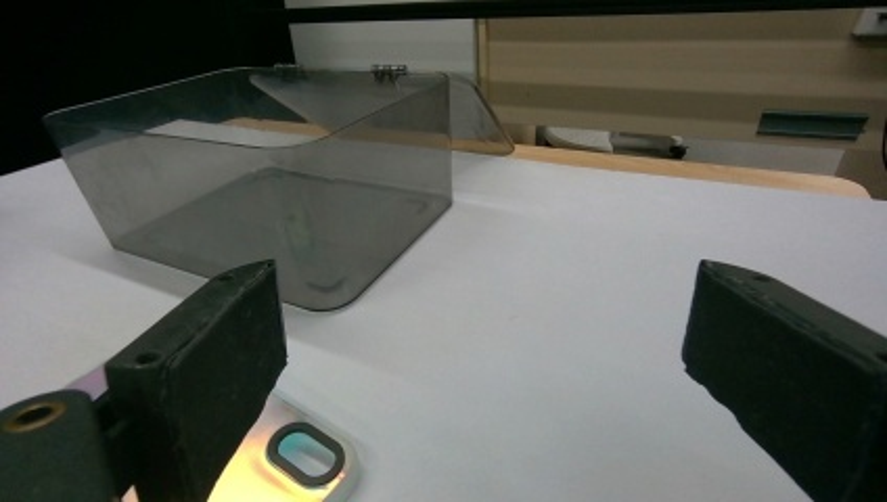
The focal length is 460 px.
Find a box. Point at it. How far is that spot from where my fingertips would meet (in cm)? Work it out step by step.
Where the fingertips would meet: pixel (478, 277), depth ≈ 11.2 cm
Box: pixel (241, 166), depth ≈ 21.8 cm
Ahead = object depth - fingertip depth = 21.8 - 11.2 = 10.6 cm
Right of the fingertips ≈ -10.6 cm
Down from the fingertips ≈ -4.7 cm
Straight-line distance = √(ahead² + right² + down²) = √(10.6² + (-10.6)² + (-4.7)²) = 15.7 cm
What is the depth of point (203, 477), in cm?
6.5
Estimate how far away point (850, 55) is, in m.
1.03
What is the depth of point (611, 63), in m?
1.27
